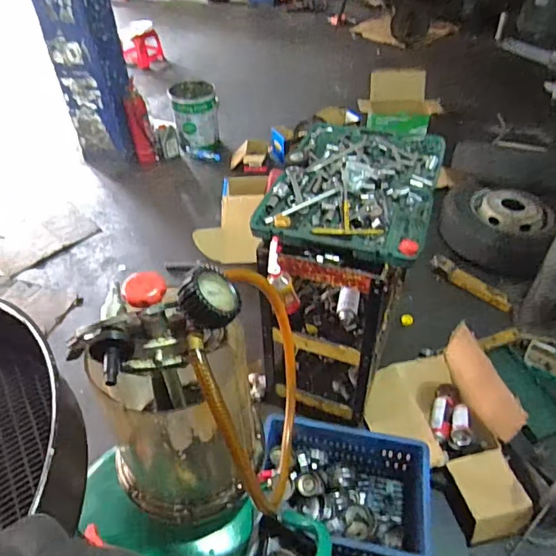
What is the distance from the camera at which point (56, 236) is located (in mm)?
2693

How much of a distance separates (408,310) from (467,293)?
34.9 cm

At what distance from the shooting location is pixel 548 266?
6.598ft

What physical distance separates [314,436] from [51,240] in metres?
1.920

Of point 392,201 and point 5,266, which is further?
point 5,266

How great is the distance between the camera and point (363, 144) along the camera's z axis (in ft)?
5.544

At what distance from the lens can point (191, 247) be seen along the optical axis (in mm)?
2573

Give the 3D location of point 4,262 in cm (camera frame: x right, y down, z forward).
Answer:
(-148.6, -8.4, 260.4)

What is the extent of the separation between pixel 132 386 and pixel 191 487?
0.192m

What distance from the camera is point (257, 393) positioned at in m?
1.844

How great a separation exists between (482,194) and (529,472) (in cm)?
158.3

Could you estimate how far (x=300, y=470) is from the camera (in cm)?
151.0

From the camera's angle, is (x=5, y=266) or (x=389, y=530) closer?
(x=389, y=530)

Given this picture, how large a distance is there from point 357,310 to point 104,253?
1650 millimetres

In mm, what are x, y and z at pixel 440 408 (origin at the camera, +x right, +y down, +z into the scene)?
(579, 466, 1710)

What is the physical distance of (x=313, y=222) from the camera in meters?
1.366

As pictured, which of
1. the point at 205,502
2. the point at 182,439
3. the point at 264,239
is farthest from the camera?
the point at 264,239

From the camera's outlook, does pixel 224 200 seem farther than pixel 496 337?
Yes

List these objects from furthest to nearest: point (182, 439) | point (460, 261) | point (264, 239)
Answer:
point (460, 261)
point (264, 239)
point (182, 439)

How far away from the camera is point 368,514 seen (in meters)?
1.490

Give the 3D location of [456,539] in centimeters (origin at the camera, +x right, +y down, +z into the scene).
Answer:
(55.4, 81.0, 148.9)

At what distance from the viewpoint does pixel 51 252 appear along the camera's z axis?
262.0 cm

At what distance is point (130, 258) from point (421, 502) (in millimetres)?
1905
